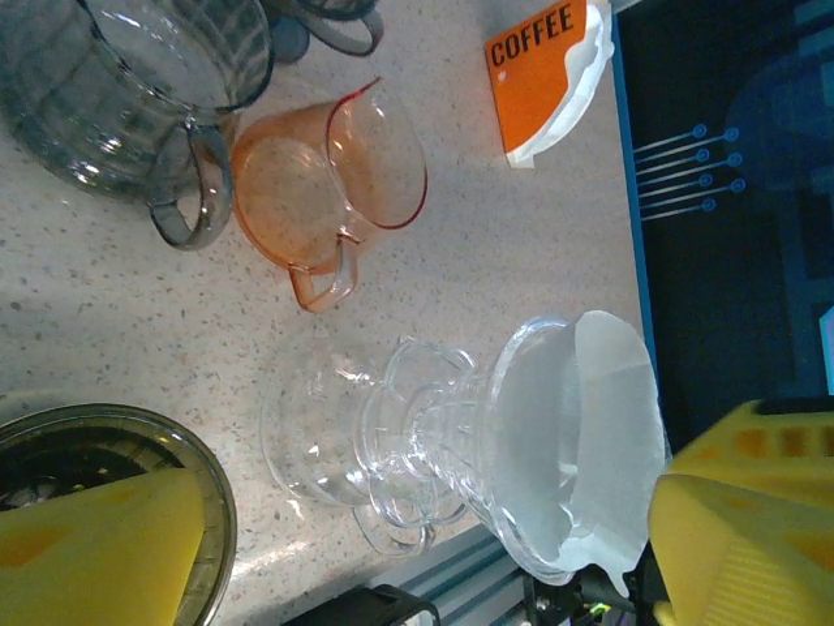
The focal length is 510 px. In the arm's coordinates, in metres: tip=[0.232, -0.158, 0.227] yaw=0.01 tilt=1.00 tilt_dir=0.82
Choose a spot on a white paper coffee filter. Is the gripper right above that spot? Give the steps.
White paper coffee filter: at (615, 398)
Going straight down, the gripper lands at: (144, 448)
Error right in the picture: about 0.122 m
Error up in the picture: about 0.021 m
Picture right, in the arm's axes = (cos(yaw), sin(yaw)) = (cos(0.01), sin(0.01)) = (1.000, 0.010)
Picture up, in the arm's axes = (-sin(yaw), cos(yaw)) = (-0.010, 1.000)
Move = error right * picture right + error up * picture up = 0.122 * (1.000, 0.010) + 0.021 * (-0.010, 1.000) = (0.122, 0.022) m
Goal = tip + move = (0.232, -0.158) + (0.122, 0.022) = (0.354, -0.136) m
Length of the move = sqrt(0.122^2 + 0.022^2) = 0.124 m
Lined up (within 0.02 m)? 0.124 >= 0.02, so no
